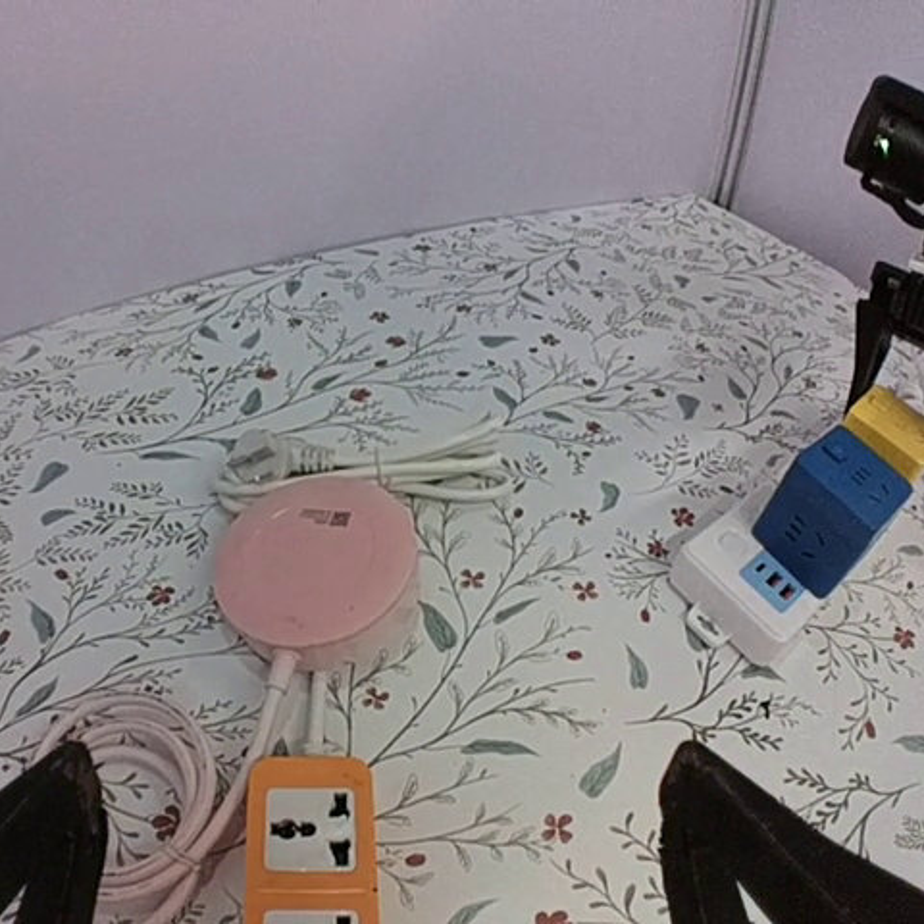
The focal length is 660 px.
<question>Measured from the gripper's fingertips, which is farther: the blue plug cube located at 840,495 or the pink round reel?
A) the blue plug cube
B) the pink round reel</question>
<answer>A)</answer>
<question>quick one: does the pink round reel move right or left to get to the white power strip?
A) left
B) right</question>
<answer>B)</answer>
